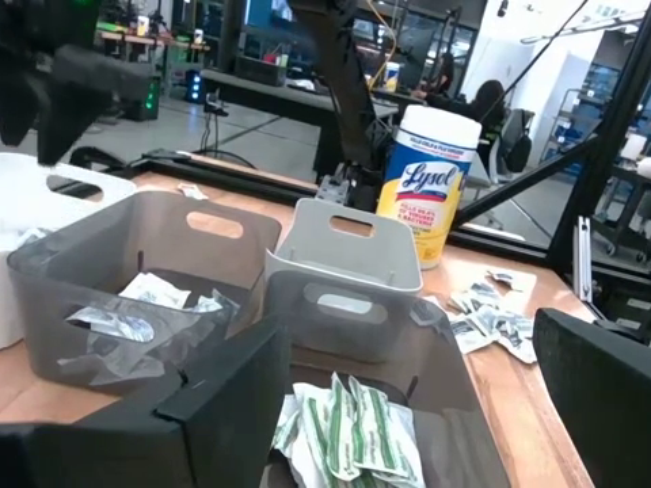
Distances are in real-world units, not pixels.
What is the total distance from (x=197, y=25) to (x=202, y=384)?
486.6 cm

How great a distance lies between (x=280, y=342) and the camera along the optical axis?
0.10m

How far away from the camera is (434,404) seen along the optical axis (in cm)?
34.0

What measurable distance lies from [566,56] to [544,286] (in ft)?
13.85

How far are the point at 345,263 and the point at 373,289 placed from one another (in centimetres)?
17.6

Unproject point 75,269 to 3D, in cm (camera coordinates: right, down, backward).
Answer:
(-19.7, 2.0, -36.5)

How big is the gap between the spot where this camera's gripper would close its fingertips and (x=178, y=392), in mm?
58

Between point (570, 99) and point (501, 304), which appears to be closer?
point (501, 304)

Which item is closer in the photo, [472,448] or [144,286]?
[472,448]

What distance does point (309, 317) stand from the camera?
0.38m

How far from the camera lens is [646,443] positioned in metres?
0.06

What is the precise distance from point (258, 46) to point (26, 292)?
1.27 metres

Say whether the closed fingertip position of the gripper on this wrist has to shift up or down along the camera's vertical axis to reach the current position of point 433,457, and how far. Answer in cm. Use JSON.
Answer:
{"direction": "down", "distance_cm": 13.4}

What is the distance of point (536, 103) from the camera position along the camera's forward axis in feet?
13.43

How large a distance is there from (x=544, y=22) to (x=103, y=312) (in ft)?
15.45

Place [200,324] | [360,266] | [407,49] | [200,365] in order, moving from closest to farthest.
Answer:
[200,365] → [200,324] → [360,266] → [407,49]

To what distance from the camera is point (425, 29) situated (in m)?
3.86

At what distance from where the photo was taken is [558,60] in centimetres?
396.4

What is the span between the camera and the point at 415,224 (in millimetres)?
612

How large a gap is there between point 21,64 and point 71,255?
0.468 feet

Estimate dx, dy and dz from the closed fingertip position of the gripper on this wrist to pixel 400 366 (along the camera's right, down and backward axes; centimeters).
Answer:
(4.5, 8.7, -26.9)

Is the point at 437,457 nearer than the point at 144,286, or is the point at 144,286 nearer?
the point at 437,457

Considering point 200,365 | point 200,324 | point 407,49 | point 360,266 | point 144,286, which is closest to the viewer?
point 200,365

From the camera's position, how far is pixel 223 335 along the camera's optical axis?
30.7cm

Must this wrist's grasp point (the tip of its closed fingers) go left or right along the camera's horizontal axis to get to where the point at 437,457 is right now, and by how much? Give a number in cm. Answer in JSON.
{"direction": "right", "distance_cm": 6.0}

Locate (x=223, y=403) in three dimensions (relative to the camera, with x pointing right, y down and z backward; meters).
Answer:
(-0.016, 0.025, -0.071)

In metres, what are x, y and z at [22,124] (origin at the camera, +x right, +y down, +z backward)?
(-0.238, -0.095, -0.370)
